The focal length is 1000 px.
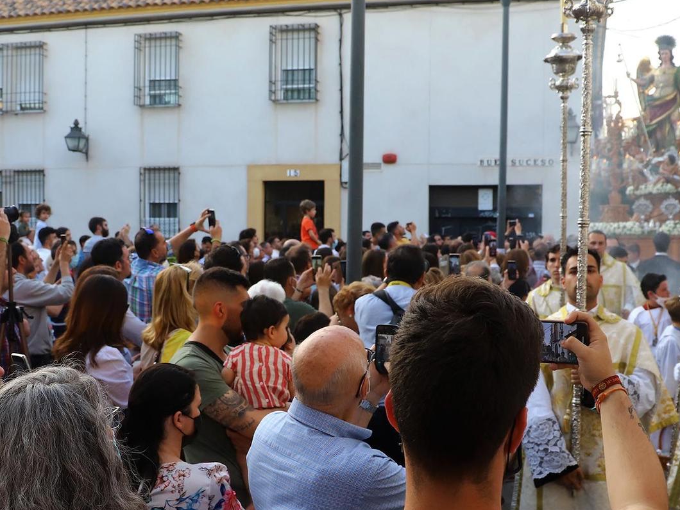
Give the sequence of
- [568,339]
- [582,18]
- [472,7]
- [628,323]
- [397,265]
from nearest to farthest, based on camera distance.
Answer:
[568,339]
[582,18]
[628,323]
[397,265]
[472,7]

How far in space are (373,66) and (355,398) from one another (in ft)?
57.2

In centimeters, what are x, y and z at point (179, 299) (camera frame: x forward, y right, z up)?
(547, -88, -24)

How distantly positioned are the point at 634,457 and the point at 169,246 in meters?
10.5

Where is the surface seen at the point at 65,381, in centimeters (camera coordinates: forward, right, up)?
(252, -70, -32)

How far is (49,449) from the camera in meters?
2.37

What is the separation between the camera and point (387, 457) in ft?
9.25

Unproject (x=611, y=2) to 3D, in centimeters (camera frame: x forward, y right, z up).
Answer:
(493, 133, 123)

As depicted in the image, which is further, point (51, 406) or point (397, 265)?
point (397, 265)

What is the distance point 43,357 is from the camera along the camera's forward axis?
6.63 meters

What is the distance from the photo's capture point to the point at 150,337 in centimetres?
539

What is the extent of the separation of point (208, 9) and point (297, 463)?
62.5 ft

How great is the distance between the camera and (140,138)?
21.6 metres

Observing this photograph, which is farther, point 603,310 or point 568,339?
point 603,310

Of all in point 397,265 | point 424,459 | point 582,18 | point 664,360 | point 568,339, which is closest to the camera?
point 424,459

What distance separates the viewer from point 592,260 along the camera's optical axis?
5.86 metres

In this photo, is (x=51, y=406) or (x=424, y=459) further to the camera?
(x=51, y=406)

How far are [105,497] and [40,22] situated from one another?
21.4 m

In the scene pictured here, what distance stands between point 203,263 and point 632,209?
1407cm

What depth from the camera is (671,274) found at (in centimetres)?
1784

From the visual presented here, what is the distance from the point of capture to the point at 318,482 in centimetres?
276

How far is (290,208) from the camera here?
21.2m

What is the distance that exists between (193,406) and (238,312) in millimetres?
1348
